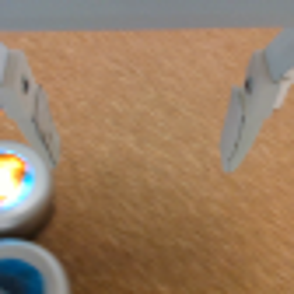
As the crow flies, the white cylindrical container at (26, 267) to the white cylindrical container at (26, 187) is 5.1 cm.
